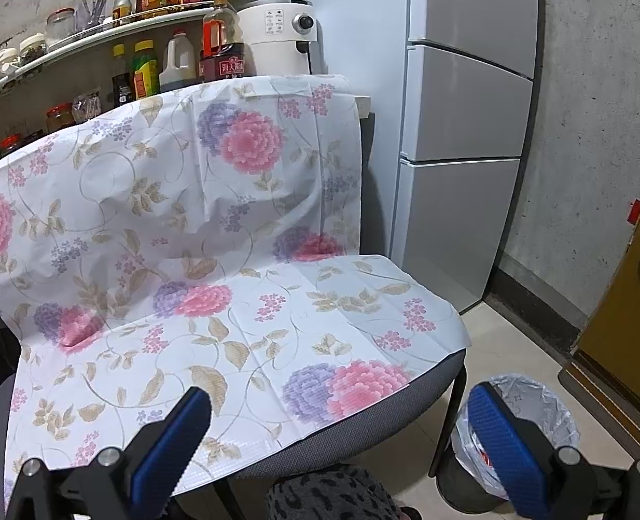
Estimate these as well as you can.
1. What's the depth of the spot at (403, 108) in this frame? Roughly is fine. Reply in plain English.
The spot at (403, 108) is at a depth of 61 cm.
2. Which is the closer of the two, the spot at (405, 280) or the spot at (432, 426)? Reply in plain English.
In the depth comparison of the spot at (405, 280) and the spot at (432, 426), the closer one is the spot at (405, 280).
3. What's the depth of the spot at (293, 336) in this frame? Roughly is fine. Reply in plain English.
The range from the camera to the spot at (293, 336) is 44 cm.
